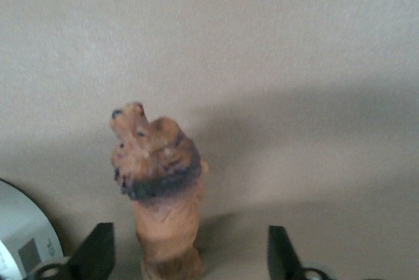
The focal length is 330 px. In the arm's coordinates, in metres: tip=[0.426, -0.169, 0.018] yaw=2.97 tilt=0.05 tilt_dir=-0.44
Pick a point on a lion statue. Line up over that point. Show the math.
Lion statue: at (159, 192)
Going straight down, the gripper lands at: (191, 251)
Error right in the image ≈ -0.006 m
Error up in the image ≈ 0.042 m
Image right, in the arm's axes = (cos(yaw), sin(yaw)) = (cos(2.97), sin(2.97)) = (-0.985, 0.171)
Image up, in the arm's axes = (-sin(yaw), cos(yaw)) = (-0.171, -0.985)
Move = error right × image right + error up × image up = -0.006 × (-0.985, 0.171) + 0.042 × (-0.171, -0.985) = (-0.001, -0.042) m
Target = tip + move = (0.426, -0.169) + (-0.001, -0.042) = (0.425, -0.211) m
Distance to move = √((-0.001)² + (-0.042)²) = 0.042 m
Lined up already (within 0.02 m)? 0.042 ≥ 0.02, so no
